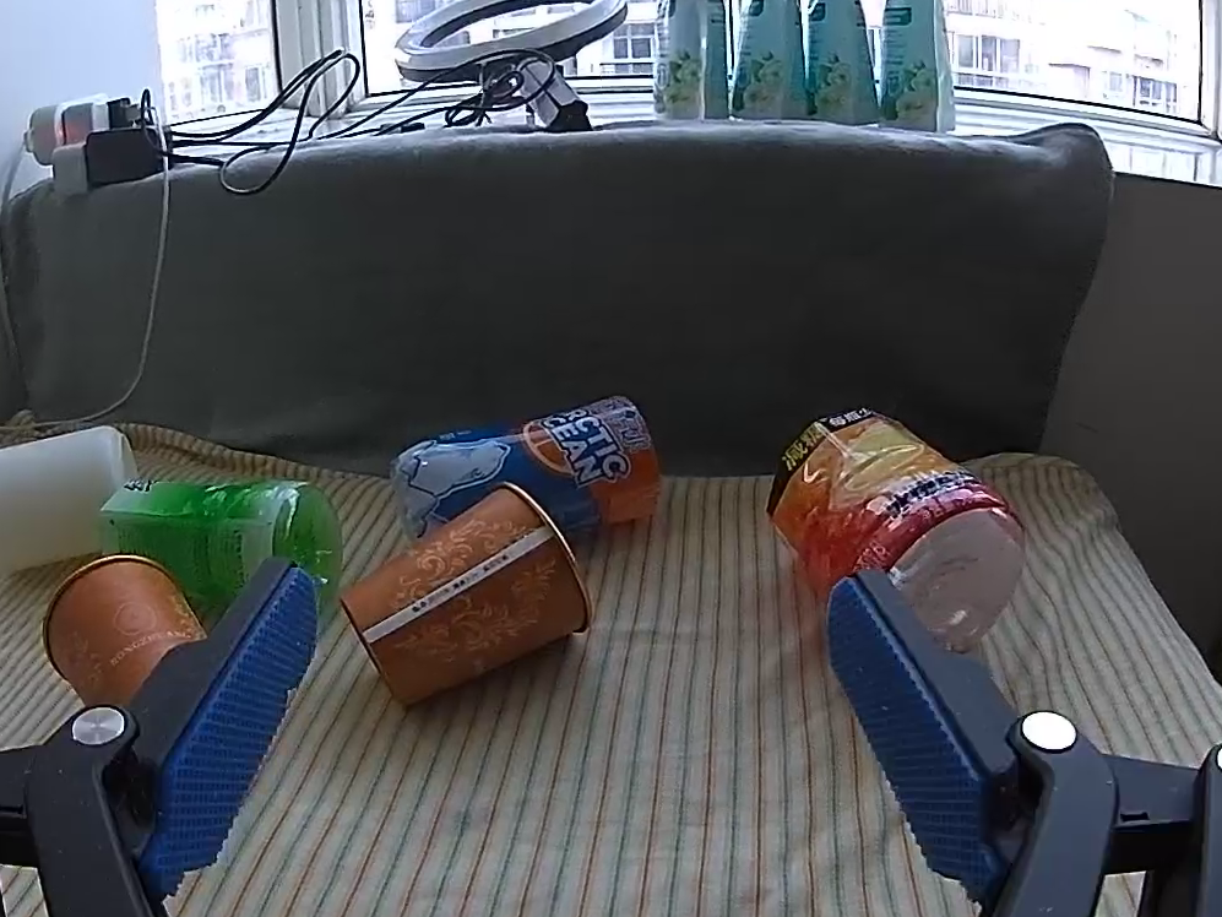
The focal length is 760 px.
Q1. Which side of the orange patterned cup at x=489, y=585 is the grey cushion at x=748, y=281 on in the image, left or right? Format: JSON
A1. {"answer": "right"}

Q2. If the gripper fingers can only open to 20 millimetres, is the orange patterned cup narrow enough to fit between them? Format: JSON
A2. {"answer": false}

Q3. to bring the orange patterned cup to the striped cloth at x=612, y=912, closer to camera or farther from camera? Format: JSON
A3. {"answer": "closer"}

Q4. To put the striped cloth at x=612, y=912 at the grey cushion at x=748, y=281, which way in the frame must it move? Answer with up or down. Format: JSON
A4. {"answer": "up"}

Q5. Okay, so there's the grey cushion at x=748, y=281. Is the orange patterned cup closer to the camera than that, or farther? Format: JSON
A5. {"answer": "closer"}

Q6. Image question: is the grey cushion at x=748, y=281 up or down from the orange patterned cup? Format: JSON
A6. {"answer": "up"}

